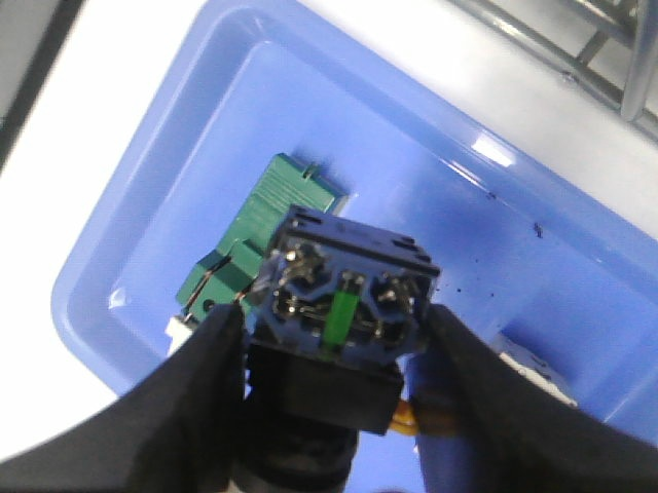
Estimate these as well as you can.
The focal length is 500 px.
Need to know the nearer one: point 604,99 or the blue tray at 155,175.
Point 604,99 is in front.
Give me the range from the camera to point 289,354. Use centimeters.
I'd estimate 10 cm.
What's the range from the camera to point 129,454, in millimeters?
It's about 63 mm away.
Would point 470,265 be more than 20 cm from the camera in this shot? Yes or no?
yes
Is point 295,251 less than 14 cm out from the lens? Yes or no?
yes
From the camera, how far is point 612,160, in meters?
That's 0.26 m.
